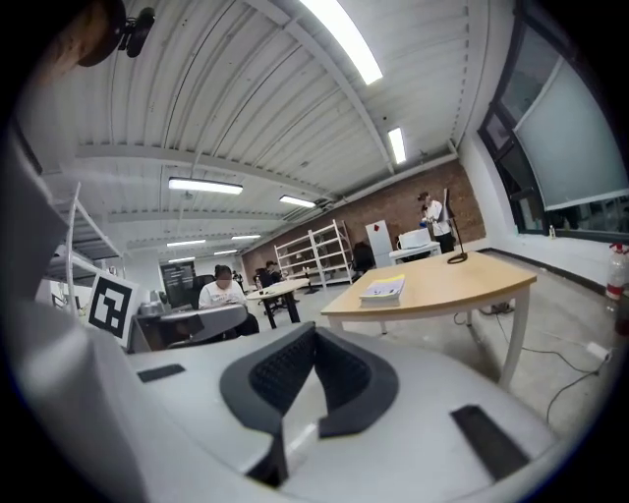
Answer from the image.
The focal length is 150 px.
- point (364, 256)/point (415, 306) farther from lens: point (364, 256)
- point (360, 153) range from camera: 2.7 m
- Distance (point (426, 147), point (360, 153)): 1.9 m
